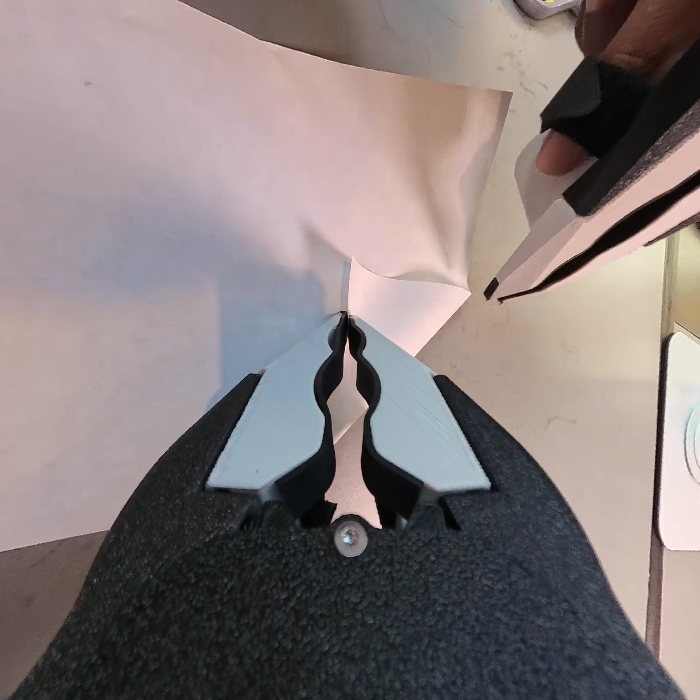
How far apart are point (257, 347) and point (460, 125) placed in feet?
0.66

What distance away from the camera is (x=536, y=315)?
226 millimetres

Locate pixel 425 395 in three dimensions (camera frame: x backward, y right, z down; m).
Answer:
(-0.089, 0.023, 0.014)

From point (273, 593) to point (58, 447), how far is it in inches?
4.31

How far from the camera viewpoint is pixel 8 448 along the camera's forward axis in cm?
9.9

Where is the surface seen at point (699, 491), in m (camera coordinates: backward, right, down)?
(-0.327, 0.389, 0.158)

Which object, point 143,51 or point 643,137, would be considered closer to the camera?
point 643,137

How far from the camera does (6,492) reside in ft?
0.32

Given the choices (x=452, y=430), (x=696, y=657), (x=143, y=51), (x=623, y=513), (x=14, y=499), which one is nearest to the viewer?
(x=452, y=430)

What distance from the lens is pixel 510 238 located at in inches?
8.53

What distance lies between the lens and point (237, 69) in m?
0.14

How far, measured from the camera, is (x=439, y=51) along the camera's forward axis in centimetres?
19.3

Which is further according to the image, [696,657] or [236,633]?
[696,657]

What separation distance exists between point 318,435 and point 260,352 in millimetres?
73

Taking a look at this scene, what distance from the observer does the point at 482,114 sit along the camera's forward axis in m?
0.21

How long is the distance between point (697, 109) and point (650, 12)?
4.3 centimetres

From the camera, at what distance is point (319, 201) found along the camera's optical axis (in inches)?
6.01
